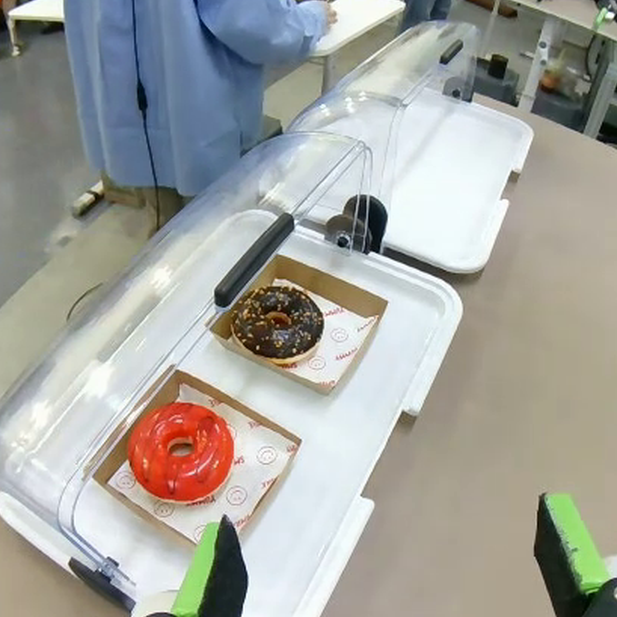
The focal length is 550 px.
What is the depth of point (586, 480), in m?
0.511
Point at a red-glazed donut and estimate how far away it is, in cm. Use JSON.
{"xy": [183, 478], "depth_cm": 42.4}
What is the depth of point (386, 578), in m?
0.437
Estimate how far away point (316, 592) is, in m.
0.398
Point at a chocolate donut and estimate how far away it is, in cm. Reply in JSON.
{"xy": [276, 322], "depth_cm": 54.2}
